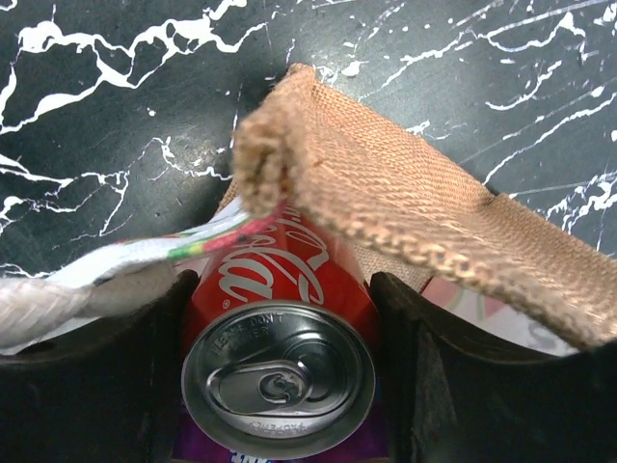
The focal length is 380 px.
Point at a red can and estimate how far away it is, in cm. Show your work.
Location: (292, 262)
Edges: (202, 280), (363, 278)
Apparent span = √((363 - 202)² + (280 - 278)²) = 161 px
Physical span ≈ 4.9 cm
Distance from the camera = focal length × physical span / apparent span = 380 × 4.9 / 161 = 11.6 cm
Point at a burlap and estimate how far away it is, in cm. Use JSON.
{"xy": [489, 231], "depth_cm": 17.4}
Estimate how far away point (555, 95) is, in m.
0.192
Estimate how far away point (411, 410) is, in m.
0.093
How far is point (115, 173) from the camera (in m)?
0.198
